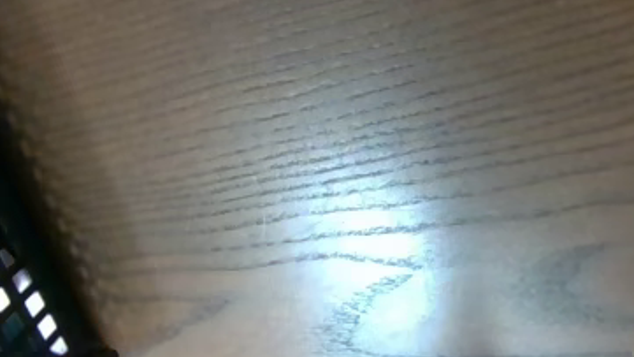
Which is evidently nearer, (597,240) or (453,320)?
(597,240)

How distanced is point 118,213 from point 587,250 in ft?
0.641

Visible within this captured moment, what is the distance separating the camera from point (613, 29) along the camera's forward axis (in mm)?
180

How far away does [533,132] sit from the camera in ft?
0.655

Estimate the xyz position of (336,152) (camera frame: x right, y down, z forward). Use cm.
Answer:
(0.8, -1.0, 22.0)

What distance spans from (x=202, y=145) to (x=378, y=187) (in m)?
0.072

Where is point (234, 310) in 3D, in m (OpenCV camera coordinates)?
(-0.037, 0.060, 0.264)

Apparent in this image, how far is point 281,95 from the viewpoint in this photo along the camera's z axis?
216 mm

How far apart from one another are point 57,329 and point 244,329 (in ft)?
0.271

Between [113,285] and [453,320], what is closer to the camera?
[453,320]

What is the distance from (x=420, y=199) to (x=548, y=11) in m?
0.082

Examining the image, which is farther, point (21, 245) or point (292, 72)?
point (21, 245)

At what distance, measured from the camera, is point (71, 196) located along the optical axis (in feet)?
0.842

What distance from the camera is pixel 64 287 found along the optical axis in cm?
27.4

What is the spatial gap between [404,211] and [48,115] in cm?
14.9

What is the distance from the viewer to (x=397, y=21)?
19.5cm

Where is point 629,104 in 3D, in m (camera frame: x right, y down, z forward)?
(0.108, -0.026, 0.188)

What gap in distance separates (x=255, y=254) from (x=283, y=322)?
37 mm

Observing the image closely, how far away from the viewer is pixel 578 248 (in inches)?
8.41

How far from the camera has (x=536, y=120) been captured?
198 mm

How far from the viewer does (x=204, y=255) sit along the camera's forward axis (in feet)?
0.835

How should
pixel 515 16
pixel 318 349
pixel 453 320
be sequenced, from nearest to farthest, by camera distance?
1. pixel 515 16
2. pixel 453 320
3. pixel 318 349

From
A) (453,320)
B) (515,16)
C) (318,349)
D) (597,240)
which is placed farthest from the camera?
(318,349)
